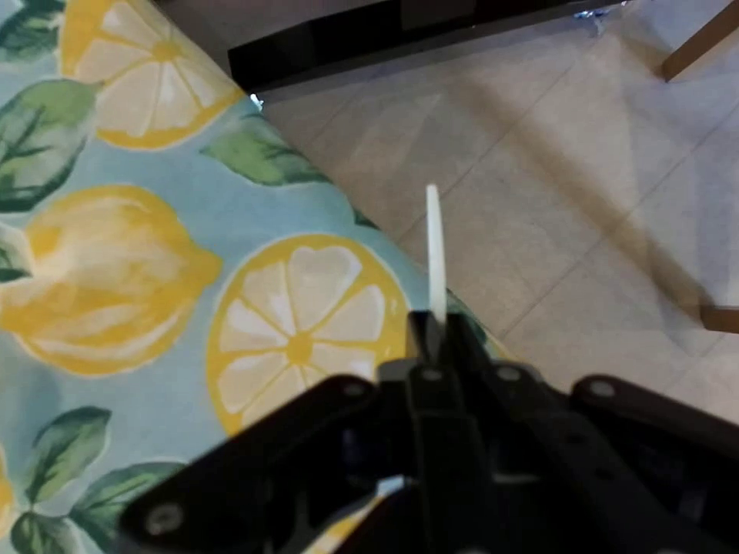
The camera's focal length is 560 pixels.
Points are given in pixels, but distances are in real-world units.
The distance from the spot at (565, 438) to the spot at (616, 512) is 2.0 cm.
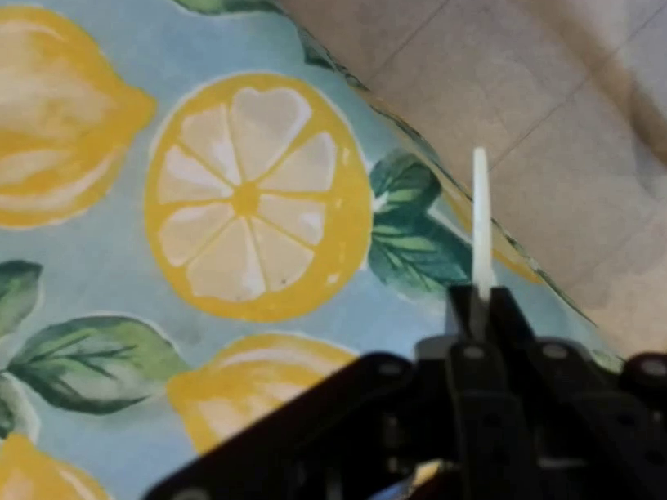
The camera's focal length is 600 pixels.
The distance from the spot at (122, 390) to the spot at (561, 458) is 15.5 cm.
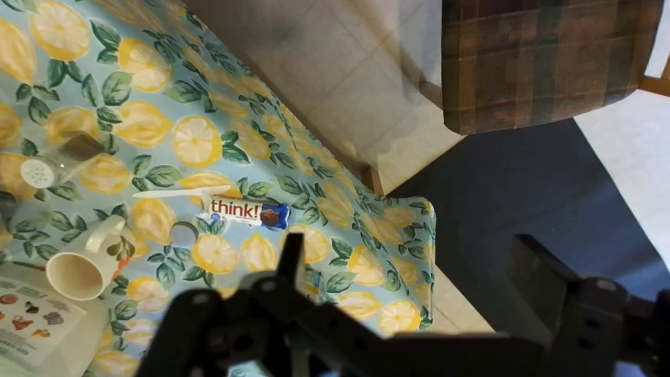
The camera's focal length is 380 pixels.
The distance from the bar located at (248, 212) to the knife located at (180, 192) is 11.3 cm.
